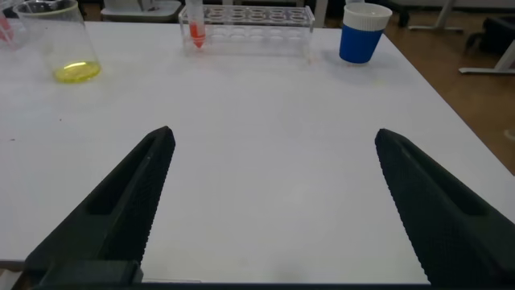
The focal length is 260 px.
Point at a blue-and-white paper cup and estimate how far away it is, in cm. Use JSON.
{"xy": [365, 16], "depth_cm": 41.6}
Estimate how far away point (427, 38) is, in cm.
252.4
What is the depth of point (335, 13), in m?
2.897
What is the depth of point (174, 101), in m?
0.394
